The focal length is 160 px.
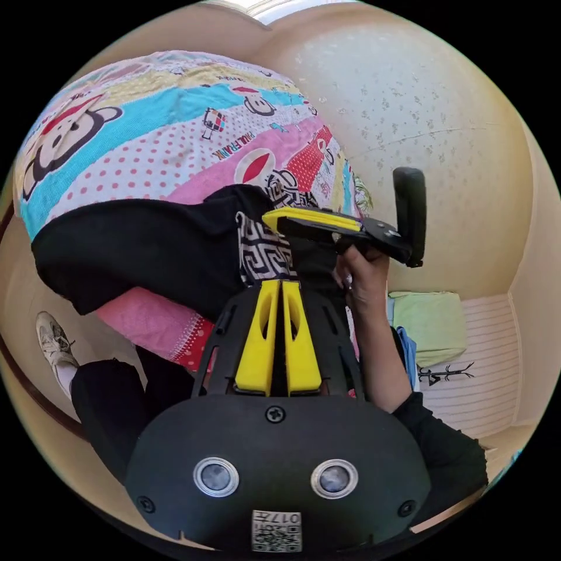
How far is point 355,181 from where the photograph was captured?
1.09 metres

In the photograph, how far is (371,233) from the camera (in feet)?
0.52

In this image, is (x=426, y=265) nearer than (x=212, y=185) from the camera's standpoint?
No

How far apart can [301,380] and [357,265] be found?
0.15 m

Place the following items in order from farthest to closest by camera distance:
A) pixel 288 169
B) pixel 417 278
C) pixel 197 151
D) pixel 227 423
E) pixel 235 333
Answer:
pixel 417 278 > pixel 288 169 > pixel 197 151 > pixel 235 333 > pixel 227 423

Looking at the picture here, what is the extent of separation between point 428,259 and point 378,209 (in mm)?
970

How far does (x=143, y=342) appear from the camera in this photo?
144mm

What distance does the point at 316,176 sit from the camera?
0.51 metres

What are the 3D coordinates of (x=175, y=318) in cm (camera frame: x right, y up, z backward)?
(-11.9, -3.3, -15.8)

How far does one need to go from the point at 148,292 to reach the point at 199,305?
0.191 ft

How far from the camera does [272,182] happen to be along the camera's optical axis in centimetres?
28.7

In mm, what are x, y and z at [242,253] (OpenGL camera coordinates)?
(-50, 42, -196)

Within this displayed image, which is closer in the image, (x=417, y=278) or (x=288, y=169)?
(x=288, y=169)

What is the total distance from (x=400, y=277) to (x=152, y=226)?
252.7cm

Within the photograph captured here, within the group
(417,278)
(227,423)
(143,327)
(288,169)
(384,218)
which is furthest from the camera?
(417,278)

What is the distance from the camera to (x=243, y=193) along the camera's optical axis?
22.3cm

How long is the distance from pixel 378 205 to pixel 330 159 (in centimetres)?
87.0

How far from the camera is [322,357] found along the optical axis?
0.07m

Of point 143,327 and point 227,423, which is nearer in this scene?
point 227,423

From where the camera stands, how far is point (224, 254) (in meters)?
0.19

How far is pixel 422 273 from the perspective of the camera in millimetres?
1735

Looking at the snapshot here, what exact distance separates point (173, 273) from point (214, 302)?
0.05m

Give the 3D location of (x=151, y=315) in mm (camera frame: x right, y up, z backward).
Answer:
(-140, -30, -141)
